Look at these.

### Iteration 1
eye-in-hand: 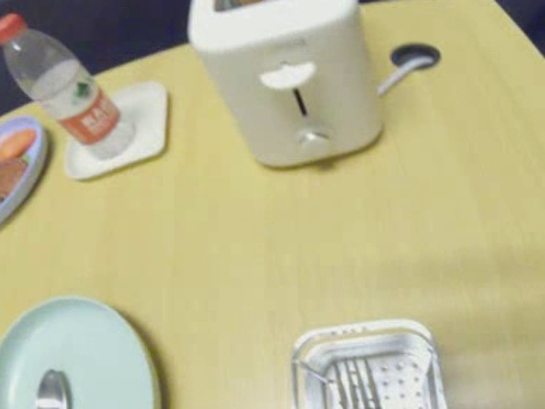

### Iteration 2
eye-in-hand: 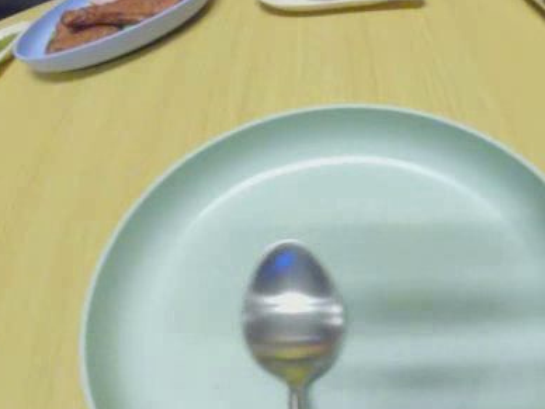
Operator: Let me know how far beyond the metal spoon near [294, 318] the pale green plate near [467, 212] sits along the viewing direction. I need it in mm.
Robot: roughly 26mm
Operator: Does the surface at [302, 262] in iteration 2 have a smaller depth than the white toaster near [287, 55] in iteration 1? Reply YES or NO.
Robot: YES

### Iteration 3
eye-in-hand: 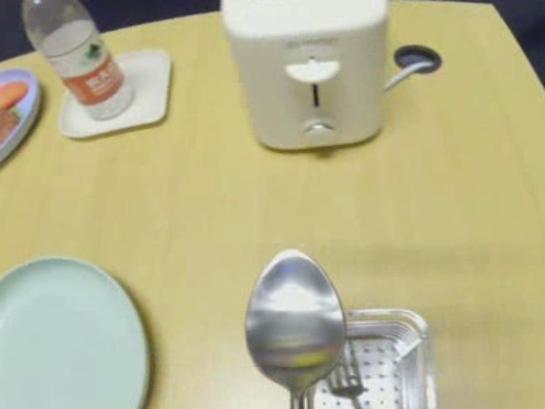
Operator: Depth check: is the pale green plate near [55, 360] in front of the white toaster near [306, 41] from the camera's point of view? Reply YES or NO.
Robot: NO
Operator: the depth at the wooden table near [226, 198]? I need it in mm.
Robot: roughly 422mm
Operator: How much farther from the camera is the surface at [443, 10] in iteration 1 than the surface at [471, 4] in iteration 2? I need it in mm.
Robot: 175mm
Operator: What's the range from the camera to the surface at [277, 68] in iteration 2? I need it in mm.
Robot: roughly 298mm
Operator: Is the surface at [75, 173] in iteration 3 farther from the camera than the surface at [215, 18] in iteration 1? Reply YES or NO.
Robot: YES
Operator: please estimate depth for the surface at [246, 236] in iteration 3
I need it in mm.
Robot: roughly 398mm
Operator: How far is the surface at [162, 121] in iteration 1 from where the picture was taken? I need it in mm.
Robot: roughly 509mm
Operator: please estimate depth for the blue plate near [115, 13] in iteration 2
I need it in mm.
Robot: roughly 353mm
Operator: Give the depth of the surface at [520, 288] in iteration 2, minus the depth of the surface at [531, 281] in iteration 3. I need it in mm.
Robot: -174mm
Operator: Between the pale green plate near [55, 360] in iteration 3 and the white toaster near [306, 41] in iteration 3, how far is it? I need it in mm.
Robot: roughly 363mm
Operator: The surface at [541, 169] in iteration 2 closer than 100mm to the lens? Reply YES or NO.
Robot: NO
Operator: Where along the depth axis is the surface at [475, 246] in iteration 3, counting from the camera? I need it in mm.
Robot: roughly 360mm
